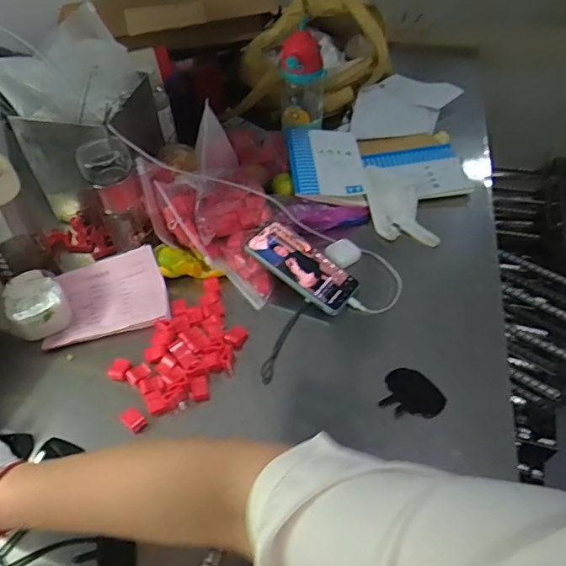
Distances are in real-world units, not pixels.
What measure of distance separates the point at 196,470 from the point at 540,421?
2.661 feet

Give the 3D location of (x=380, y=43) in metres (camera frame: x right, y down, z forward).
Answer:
(0.170, -0.419, 0.894)

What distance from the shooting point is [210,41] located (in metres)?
1.030

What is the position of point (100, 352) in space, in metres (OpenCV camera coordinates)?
(-0.245, 0.094, 0.688)

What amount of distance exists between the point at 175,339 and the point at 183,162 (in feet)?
0.957

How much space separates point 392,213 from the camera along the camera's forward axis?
79.4cm

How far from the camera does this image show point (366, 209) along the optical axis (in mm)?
811

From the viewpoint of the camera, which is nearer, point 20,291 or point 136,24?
point 20,291

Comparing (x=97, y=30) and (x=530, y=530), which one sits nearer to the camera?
(x=530, y=530)

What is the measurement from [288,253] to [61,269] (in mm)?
369

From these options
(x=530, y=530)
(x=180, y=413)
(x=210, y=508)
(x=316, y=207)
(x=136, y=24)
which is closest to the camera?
(x=530, y=530)

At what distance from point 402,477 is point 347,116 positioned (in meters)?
0.784

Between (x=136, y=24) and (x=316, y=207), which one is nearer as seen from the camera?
(x=316, y=207)

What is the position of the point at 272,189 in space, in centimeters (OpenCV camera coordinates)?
(-1.7, -15.2, 83.4)

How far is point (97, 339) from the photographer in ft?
2.315

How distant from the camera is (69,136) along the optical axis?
705mm

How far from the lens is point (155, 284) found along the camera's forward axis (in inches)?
28.98

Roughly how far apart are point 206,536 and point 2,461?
21.6cm

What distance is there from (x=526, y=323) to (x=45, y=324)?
2.651 ft

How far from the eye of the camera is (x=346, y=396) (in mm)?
1102

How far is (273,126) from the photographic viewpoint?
39.14 inches

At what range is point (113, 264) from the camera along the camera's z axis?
75.0cm

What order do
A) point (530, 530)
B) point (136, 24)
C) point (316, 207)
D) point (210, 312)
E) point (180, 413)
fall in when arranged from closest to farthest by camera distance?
1. point (530, 530)
2. point (180, 413)
3. point (210, 312)
4. point (316, 207)
5. point (136, 24)
